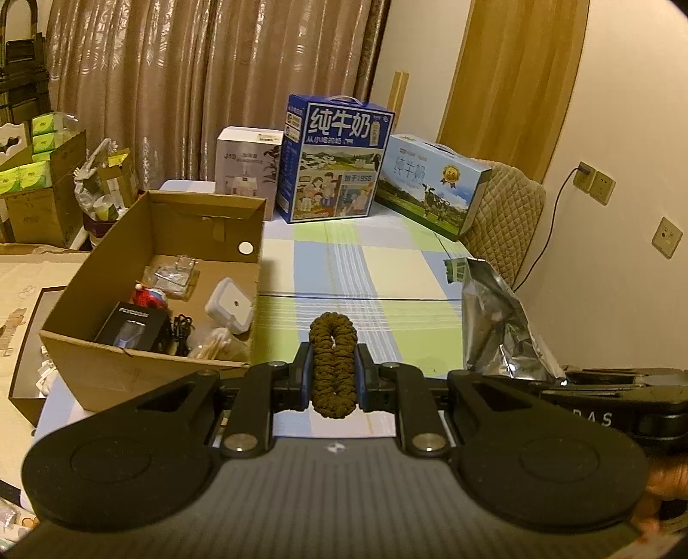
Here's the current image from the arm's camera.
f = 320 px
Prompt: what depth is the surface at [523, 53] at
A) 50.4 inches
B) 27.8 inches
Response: B

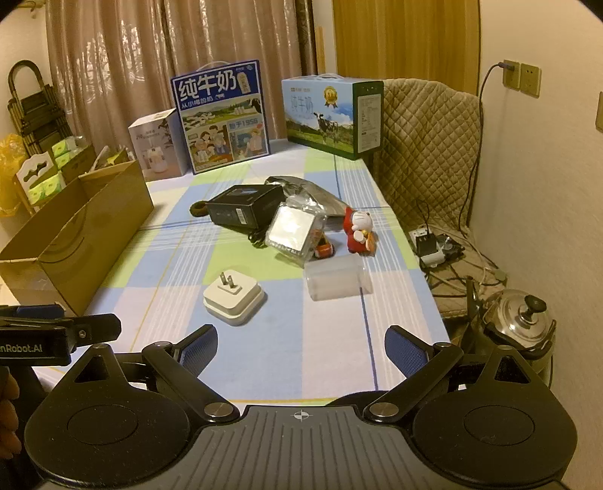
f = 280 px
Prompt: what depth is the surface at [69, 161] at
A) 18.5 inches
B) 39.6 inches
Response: B

